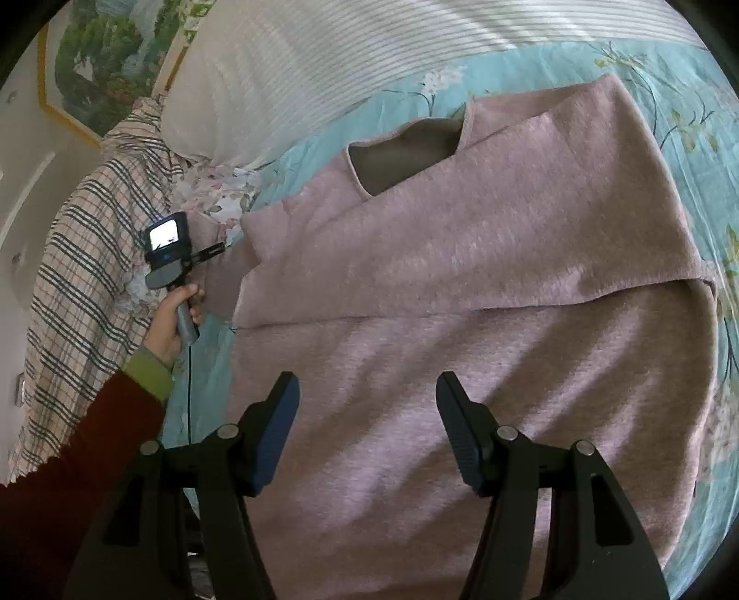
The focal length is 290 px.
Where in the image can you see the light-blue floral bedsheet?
(684,83)

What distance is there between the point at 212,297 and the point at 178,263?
153 millimetres

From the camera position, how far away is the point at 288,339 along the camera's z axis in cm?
29.2

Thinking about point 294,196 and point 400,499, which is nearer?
point 400,499

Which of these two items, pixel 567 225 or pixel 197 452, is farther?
pixel 567 225

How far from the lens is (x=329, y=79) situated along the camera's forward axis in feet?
1.186

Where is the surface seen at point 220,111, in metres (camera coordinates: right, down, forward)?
(-0.306, -0.408, 0.443)

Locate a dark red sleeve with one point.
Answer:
(79, 466)

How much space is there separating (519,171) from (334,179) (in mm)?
253

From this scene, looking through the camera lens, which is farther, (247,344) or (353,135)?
(353,135)

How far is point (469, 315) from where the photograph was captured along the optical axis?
0.190 m

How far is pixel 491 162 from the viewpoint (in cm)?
21.8

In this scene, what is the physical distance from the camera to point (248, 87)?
384 mm

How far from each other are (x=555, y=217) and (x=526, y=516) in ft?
0.648

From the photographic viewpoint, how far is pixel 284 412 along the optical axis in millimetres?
97

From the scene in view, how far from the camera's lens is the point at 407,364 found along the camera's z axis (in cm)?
20.0

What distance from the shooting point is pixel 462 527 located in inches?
4.76

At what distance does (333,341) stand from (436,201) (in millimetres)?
159

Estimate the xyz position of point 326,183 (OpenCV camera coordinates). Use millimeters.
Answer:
(-56, -176, 384)
